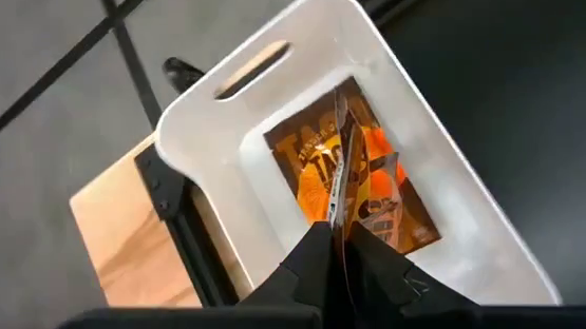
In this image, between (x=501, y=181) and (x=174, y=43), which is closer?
(x=501, y=181)

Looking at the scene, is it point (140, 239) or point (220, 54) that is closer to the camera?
point (140, 239)

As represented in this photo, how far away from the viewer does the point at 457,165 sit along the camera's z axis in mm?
223

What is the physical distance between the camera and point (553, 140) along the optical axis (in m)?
0.205

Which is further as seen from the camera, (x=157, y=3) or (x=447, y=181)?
(x=157, y=3)

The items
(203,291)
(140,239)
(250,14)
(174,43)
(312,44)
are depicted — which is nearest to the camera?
(312,44)

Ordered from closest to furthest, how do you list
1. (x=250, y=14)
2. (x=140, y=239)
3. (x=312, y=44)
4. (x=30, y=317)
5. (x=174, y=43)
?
1. (x=312, y=44)
2. (x=140, y=239)
3. (x=250, y=14)
4. (x=174, y=43)
5. (x=30, y=317)

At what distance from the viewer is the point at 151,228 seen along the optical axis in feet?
1.055

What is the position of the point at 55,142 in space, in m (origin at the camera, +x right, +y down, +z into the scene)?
(-1.082, -0.098, 1.591)

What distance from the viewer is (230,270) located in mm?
282

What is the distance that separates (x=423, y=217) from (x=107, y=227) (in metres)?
0.298

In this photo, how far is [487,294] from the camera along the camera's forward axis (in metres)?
0.212

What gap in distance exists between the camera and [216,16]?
52.56 inches

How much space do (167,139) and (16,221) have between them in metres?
1.914

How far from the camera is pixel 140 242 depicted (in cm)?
32.5

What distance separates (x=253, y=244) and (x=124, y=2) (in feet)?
5.403

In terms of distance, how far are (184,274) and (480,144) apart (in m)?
0.260

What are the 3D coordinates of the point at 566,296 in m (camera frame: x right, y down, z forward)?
(0.166, 0.080, 0.196)

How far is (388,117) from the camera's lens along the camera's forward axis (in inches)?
9.62

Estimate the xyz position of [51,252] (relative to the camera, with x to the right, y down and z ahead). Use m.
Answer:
(-1.068, 0.390, 1.525)

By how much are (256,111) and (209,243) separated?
0.117 metres

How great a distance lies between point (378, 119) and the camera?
0.246m

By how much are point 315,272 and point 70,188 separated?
1.757 metres
